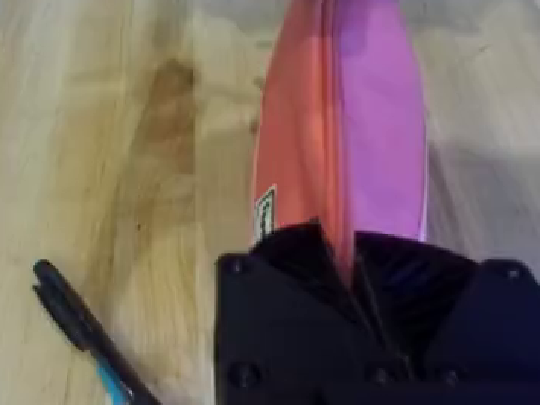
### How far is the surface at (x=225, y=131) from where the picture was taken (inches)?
It's roughly 13.3 in from the lens.

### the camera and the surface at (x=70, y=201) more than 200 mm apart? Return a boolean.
true

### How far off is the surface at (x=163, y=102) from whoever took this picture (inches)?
The camera is 13.9 in from the surface at (x=163, y=102).

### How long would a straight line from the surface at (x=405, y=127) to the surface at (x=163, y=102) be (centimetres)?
Approximately 16.3 cm.

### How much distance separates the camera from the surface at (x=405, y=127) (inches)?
The depth is 10.2 in.

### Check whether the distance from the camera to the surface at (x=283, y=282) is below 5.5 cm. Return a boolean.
false

